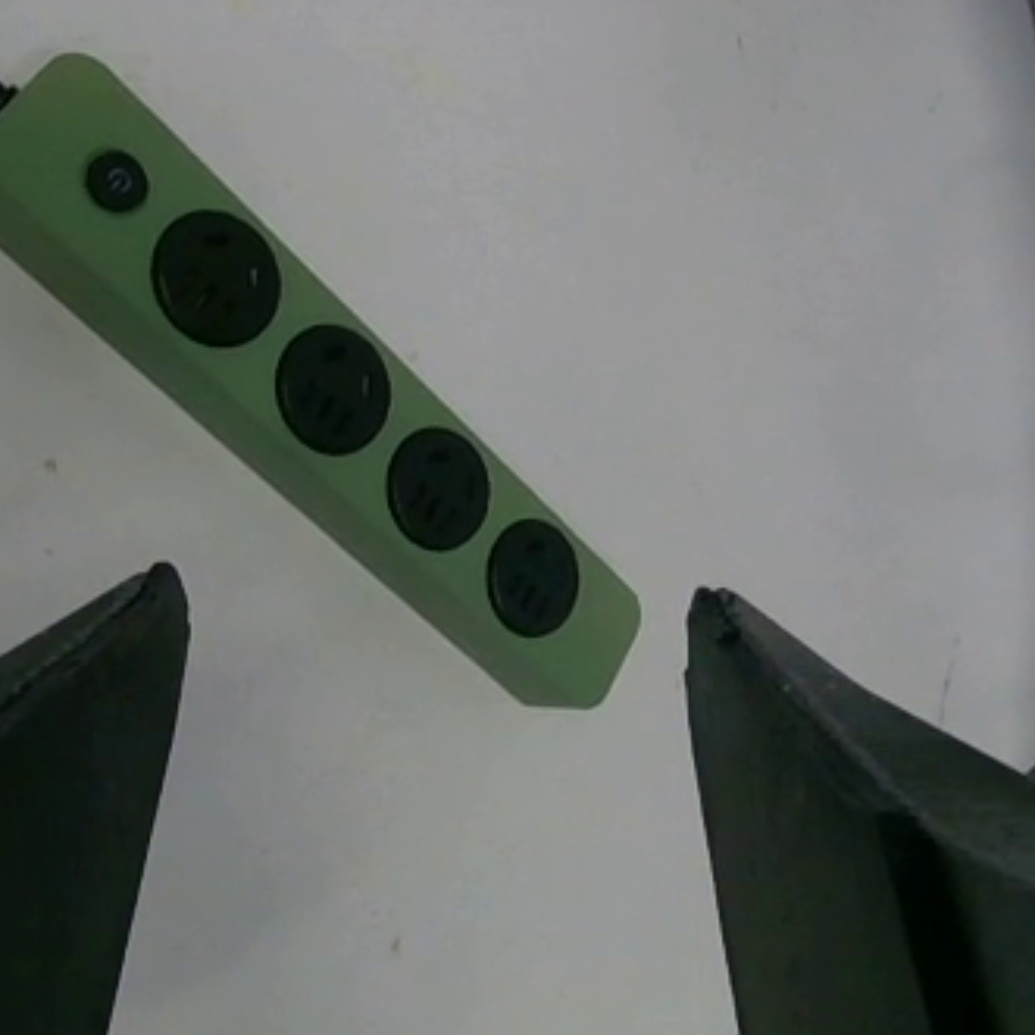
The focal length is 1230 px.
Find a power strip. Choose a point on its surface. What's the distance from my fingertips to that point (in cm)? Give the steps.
Where the fingertips would meet: at (434, 610), depth ≈ 14.9 cm
Power strip: at (82, 182), depth ≈ 30.6 cm
Forward = object depth - fingertip depth = 30.6 - 14.9 = 15.7 cm
Right of the fingertips ≈ -9.4 cm
Down from the fingertips ≈ -8.8 cm
Total distance = sqrt(forward^2 + right^2 + down^2) = sqrt(15.7^2 + (-9.4)^2 + (-8.8)^2) = 20.3 cm
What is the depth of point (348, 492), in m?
0.347
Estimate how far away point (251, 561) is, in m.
0.357
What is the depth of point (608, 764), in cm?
43.6
